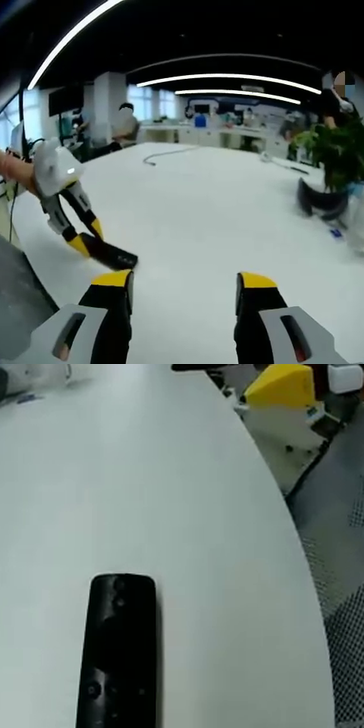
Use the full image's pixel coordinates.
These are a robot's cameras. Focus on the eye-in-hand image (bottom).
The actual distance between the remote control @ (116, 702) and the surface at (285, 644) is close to 11.2 cm.
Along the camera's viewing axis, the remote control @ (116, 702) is 9.5 cm out.
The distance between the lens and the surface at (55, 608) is 14.3 cm.
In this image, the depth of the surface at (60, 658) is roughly 12.4 cm.
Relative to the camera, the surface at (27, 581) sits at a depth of 15.1 cm.
